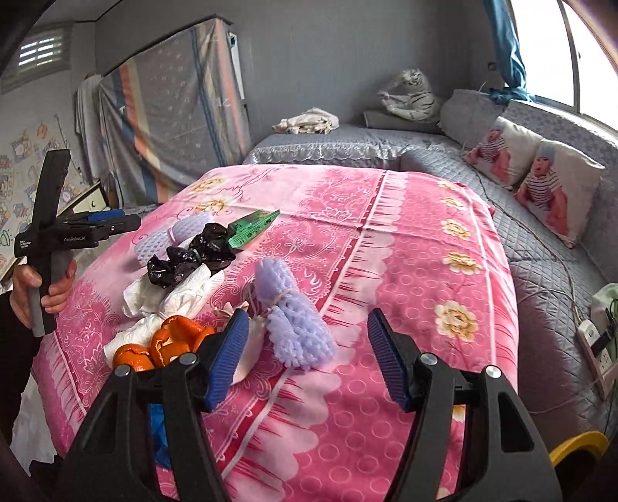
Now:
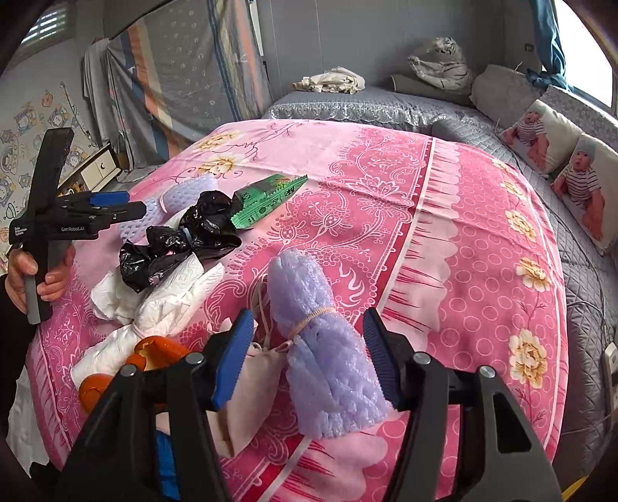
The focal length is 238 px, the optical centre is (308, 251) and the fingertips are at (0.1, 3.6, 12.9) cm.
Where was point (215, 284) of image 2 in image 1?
[218, 286]
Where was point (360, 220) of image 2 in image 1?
[320, 240]
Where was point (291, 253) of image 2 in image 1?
[270, 259]
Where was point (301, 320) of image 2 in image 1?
[277, 297]
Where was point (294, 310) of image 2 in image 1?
[272, 292]
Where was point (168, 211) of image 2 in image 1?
[177, 240]
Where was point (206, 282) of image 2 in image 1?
[212, 283]
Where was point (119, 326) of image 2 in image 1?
[144, 318]
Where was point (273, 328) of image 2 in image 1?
[259, 307]
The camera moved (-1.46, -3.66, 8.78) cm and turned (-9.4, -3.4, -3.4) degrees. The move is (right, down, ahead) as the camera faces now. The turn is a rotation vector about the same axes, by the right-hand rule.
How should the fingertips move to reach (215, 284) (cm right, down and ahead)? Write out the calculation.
In image 1: (218, 286)
Lens distortion: small
With the camera's turn undone = (218, 286) rotated by (9.4, 3.4, 3.4) degrees = (234, 242)
Disparity in y = 242 - 284 = -42 px
Pixels from centre = 242 - 251 = -9 px
Depth = (focal length * move down - pixels from centre * move ahead) / disparity = (238 * (-3.66) - (-9) * 8.78) / (-42) = (-871.08 - (-79.02)) / (-42) = -792.06 / (-42) = 18.9 cm
Right of the camera: about -7.9 cm
Down from the camera: about 2.8 cm
Offset = (right, down, depth) - fingertips = (-7.9, 2.8, 18.9) - (0.1, 3.6, 12.9) = (-8.0, -0.8, 6.0) cm
If I closed now, would that point be between the fingertips? no
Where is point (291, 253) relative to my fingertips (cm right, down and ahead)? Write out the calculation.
In image 1: (270, 259)
Lens distortion: small
With the camera's turn undone = (270, 259) rotated by (9.4, 3.4, 3.4) degrees = (285, 218)
Disparity in y = 218 - 253 = -35 px
Pixels from centre = 218 - 251 = -33 px
Depth = (focal length * move down - pixels from centre * move ahead) / disparity = (238 * (-3.66) - (-33) * 8.78) / (-35) = (-871.08 - (-289.74)) / (-35) = -581.34 / (-35) = 16.6 cm
Right of the camera = (x - centre x) * depth / focal length = (291 - 308) * 16.6 / 238 = -1.2 cm
Down from the camera = (y - centre y) * depth / focal length = (253 - 251) * 16.6 / 238 = 0.1 cm
Offset = (right, down, depth) - fingertips = (-1.2, 0.1, 16.6) - (0.1, 3.6, 12.9) = (-1.3, -3.5, 3.7) cm
If I closed now, would that point be between the fingertips? no
